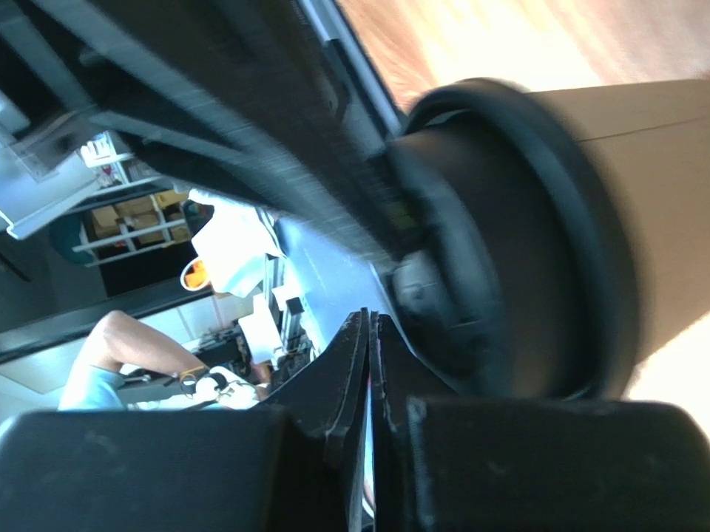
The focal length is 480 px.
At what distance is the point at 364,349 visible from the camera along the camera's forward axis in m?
0.116

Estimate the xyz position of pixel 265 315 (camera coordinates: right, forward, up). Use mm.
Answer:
(-203, 1095, -112)

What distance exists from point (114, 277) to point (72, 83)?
16.584 ft

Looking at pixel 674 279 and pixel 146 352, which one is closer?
pixel 674 279

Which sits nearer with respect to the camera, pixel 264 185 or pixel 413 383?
pixel 413 383

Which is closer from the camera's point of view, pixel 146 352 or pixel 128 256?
pixel 146 352

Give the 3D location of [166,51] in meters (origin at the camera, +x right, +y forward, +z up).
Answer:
(-0.033, 0.085, 0.038)

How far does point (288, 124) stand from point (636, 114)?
0.076m

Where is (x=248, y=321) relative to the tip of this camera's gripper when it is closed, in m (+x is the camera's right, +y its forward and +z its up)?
(-0.245, 0.944, -0.108)

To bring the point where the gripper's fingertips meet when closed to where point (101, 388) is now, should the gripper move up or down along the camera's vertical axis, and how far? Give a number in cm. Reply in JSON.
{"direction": "down", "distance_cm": 25.8}

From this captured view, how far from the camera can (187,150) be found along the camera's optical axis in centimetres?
13.5

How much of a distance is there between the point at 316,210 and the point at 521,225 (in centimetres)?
5.0

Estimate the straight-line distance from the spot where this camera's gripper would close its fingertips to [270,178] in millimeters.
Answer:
54

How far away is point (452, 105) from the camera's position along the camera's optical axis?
0.109 meters

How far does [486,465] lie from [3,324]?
491.4 centimetres

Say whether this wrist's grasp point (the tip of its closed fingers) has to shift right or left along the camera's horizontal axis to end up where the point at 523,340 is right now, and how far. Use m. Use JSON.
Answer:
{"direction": "right", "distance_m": 0.028}

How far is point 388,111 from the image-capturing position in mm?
340

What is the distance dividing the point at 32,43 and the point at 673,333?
15.1 centimetres

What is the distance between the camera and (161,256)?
4831 millimetres

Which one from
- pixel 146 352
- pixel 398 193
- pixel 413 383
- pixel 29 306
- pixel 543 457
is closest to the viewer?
pixel 543 457

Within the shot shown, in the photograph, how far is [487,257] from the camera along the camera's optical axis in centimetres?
8.9

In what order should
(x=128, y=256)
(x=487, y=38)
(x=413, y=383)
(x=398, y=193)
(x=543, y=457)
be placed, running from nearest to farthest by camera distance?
(x=543, y=457) → (x=413, y=383) → (x=398, y=193) → (x=487, y=38) → (x=128, y=256)

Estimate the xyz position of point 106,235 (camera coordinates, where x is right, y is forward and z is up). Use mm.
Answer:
(-2475, 4810, 307)

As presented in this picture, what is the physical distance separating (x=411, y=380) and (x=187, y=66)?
7.1 centimetres

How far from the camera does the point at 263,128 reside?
0.096 m

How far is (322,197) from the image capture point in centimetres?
11.0

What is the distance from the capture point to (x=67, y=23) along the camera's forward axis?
0.274 ft
